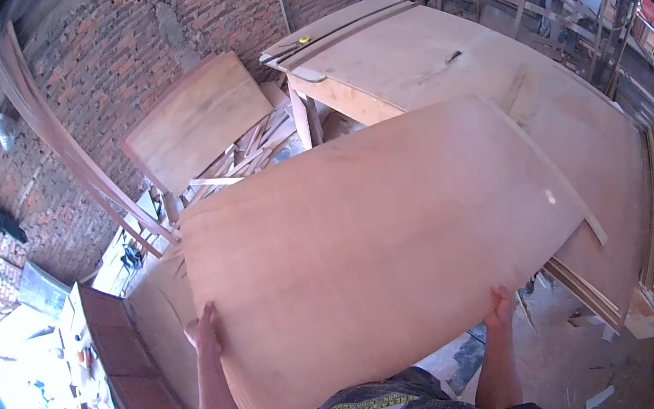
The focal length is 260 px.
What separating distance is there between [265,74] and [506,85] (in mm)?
2215

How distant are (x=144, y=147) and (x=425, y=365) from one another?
8.648 feet

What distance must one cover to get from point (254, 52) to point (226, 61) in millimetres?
399

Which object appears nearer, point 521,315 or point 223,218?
point 223,218

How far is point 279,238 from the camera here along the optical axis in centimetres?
62.3

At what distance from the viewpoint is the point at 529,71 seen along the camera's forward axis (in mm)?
985

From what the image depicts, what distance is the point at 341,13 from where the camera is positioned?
1507 millimetres

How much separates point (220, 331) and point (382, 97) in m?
1.028

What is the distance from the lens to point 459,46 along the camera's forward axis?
1150 mm

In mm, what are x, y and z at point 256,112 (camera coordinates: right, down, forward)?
(-640, -802, 2154)

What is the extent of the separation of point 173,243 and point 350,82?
1755 millimetres

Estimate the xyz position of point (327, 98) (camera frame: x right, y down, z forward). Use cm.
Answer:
(-0.7, -58.0, 134.9)

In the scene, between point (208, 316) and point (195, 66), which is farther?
point (195, 66)

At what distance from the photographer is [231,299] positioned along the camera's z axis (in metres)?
0.574

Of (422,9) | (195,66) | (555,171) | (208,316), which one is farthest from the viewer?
(195,66)

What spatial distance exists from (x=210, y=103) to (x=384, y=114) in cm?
164.0

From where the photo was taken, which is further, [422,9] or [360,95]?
[422,9]

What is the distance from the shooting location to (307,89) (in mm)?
1414

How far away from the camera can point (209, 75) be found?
6.269 feet

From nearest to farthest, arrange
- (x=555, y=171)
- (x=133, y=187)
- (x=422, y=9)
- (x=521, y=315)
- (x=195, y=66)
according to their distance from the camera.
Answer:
(x=555, y=171), (x=521, y=315), (x=422, y=9), (x=195, y=66), (x=133, y=187)

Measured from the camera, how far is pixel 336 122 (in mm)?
2062

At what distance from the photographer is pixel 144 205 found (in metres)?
2.024

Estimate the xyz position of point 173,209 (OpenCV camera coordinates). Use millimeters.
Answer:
(-1334, 42, 1971)
